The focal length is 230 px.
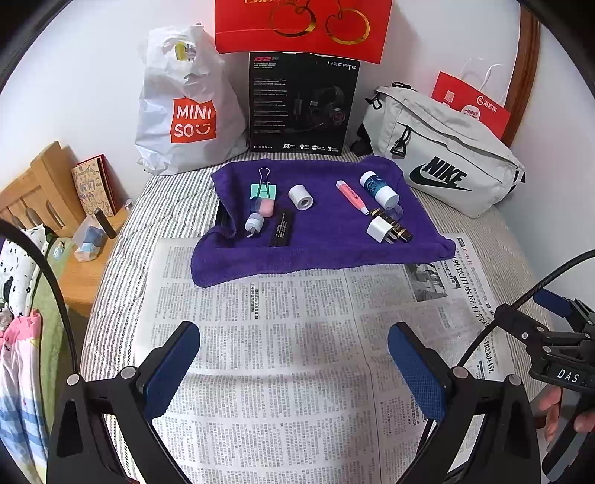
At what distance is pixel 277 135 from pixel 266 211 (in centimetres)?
22.4

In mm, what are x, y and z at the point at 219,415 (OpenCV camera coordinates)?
(-75, 158, 182)

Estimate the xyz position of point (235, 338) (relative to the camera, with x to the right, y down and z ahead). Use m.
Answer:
(-0.065, 0.090, 0.239)

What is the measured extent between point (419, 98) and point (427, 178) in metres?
0.176

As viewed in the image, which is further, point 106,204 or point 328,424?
point 106,204

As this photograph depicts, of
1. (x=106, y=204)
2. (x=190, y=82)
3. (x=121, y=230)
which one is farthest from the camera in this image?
(x=106, y=204)

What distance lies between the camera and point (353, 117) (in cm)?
48.9

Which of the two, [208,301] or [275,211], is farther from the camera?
[275,211]

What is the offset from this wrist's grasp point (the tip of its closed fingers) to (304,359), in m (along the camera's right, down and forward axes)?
(0.011, 0.073, 0.098)

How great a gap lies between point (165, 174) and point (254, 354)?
1.357 feet

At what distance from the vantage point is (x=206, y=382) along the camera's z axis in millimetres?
201

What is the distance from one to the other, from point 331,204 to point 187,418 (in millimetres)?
369

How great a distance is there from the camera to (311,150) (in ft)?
1.572

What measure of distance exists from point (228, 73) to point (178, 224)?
330 mm

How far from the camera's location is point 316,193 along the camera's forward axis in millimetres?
390

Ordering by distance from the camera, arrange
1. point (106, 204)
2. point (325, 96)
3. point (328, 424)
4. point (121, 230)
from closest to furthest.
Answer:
point (328, 424), point (121, 230), point (325, 96), point (106, 204)

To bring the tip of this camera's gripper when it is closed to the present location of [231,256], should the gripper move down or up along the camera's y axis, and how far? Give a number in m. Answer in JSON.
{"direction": "up", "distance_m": 0.037}

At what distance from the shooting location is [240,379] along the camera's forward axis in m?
0.208

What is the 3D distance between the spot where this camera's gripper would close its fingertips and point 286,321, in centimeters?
13.2

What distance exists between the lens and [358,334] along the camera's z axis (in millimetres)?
251

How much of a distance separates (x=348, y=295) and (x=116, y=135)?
2.399 ft

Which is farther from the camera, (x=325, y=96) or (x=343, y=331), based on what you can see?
(x=325, y=96)

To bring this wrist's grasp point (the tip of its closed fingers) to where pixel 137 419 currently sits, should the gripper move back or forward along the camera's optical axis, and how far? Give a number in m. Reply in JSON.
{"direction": "back", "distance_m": 0.089}

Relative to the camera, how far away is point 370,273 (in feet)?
1.000

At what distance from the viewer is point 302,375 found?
0.707 feet

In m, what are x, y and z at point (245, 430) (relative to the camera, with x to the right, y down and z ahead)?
(-0.048, 0.170, 0.176)

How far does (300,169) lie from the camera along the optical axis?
15.79 inches
